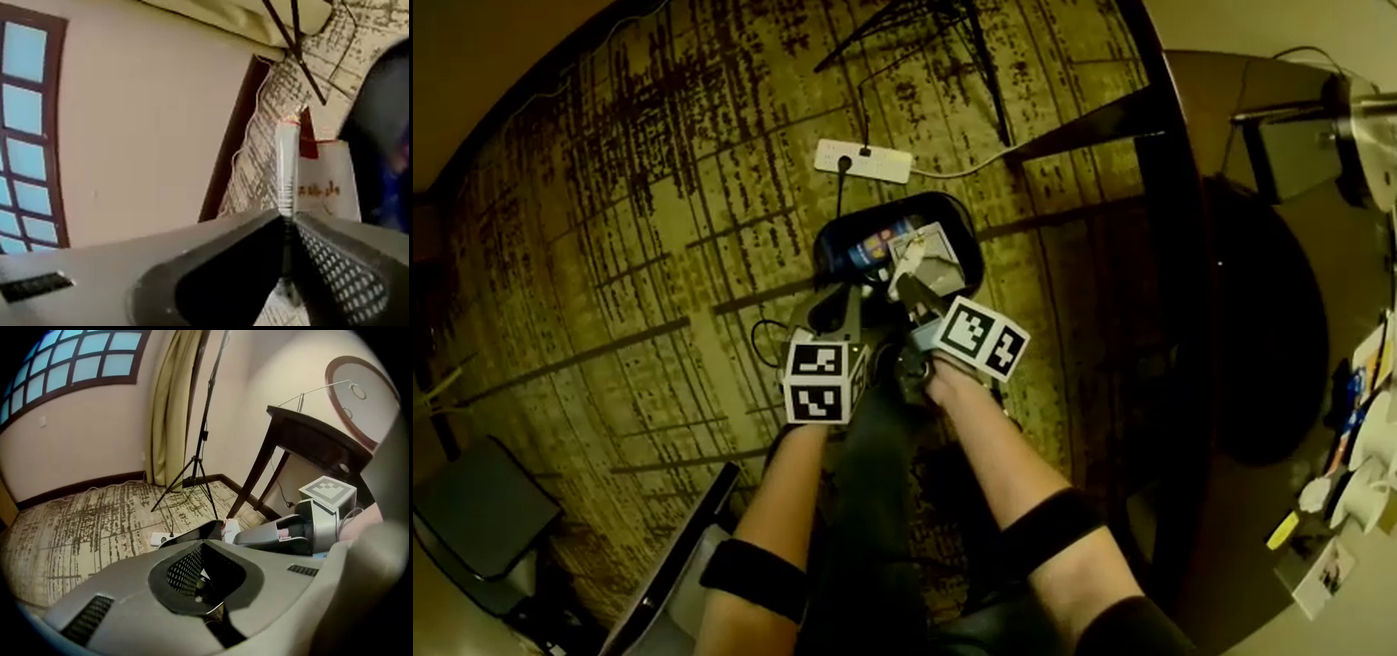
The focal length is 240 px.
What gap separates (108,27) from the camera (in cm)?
89.9

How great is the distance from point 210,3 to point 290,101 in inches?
18.06

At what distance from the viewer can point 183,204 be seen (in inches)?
60.35

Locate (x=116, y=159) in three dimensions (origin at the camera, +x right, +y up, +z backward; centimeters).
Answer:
(-44.1, 0.5, -128.9)

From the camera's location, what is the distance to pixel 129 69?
1.013 meters

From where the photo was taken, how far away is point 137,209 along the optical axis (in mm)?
1511

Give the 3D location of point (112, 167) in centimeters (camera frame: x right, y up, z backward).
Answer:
(-47.4, -3.6, -131.6)

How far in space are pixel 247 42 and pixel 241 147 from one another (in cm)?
59.1

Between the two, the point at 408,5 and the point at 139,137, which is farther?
the point at 139,137

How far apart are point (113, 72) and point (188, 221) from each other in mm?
1006

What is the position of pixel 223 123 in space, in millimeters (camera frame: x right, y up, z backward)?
(92, 197, -1226)

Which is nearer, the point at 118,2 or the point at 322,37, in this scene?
the point at 322,37

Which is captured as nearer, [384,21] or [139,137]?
[384,21]

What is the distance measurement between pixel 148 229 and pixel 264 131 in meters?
1.021

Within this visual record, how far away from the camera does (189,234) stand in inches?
4.04

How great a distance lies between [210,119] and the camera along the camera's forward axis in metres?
1.204

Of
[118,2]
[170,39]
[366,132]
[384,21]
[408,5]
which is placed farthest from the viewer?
[170,39]

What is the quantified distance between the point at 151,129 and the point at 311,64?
79.8cm

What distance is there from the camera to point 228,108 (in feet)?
3.867

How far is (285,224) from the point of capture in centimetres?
11.1

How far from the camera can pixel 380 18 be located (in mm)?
415

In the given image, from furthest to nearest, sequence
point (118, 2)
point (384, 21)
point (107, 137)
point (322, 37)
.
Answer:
point (107, 137) → point (118, 2) → point (322, 37) → point (384, 21)

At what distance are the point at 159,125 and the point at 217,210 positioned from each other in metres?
0.678
